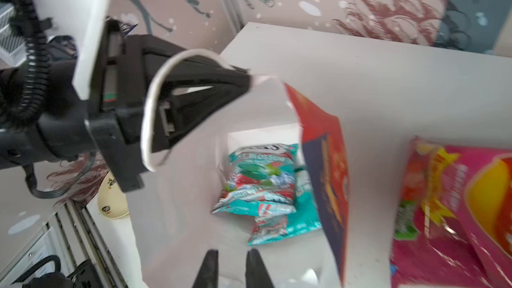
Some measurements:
> Planning a pinch grasp on the teal packet at pixel x=259, y=188: how wide is it?
1. 4 inches
2. 7 inches
3. 11 inches
4. 17 inches
1.
> How far is the bagged packet at pixel x=481, y=233 from where the picture was taken?
1. 9 inches
2. 6 inches
3. 4 inches
4. 3 inches
1.
> Checking: how far is the bagged packet at pixel x=481, y=233 from the teal packet at pixel x=259, y=188?
1. 44 inches
2. 93 inches
3. 20 inches
4. 10 inches
4.
